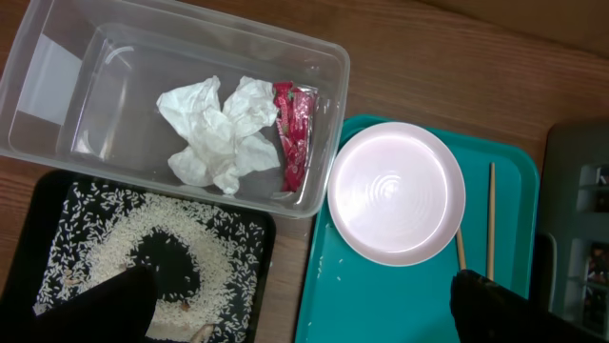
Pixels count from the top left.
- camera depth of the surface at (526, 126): 458 mm
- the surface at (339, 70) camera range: 335 mm
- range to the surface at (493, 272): 425 mm
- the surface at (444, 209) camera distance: 421 mm
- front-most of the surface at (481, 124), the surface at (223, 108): the surface at (223, 108)
